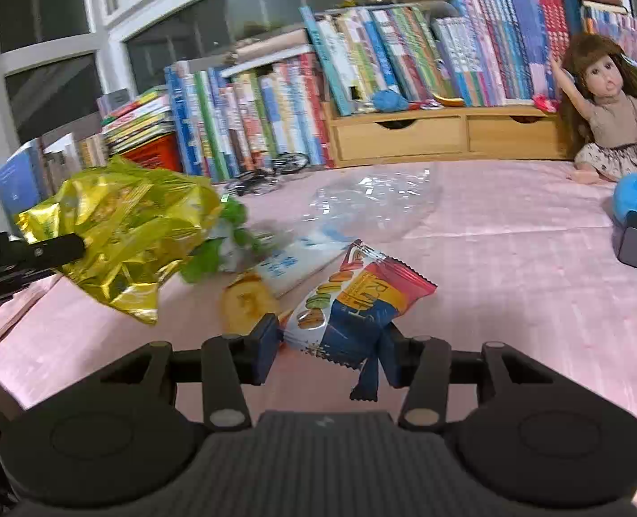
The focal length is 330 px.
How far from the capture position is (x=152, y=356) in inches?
3.13

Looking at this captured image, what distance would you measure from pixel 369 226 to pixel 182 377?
0.938 ft

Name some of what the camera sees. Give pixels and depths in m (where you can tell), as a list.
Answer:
- round yellow wrapper [247,301]: 0.269 m
- pink striped bedspread [509,234]: 0.309 m
- clear crinkled plastic bag [375,207]
- crumpled green plastic scrap [227,243]: 0.349 m
- long-haired doll [608,113]
- flat white-and-blue sachet [294,263]: 0.348 m

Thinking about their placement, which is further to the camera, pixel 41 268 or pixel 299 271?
pixel 299 271

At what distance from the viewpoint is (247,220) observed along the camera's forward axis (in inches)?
19.04

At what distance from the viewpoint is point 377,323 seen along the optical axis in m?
0.12

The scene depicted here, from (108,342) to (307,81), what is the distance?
0.55 m

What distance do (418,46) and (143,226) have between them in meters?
0.59

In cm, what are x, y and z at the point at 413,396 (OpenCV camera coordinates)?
(2.0, 3.0, 6.5)

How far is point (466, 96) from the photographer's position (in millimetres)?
514

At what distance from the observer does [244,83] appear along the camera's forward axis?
24.88 inches

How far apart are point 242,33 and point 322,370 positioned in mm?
970

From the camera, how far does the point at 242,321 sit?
26.4 centimetres

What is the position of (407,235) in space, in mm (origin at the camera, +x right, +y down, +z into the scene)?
(96, -25, 353)

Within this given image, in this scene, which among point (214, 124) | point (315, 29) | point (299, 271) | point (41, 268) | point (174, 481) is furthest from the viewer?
point (214, 124)

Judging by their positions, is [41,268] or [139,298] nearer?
[41,268]

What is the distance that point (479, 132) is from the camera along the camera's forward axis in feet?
1.73

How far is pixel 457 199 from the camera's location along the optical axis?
15.76 inches
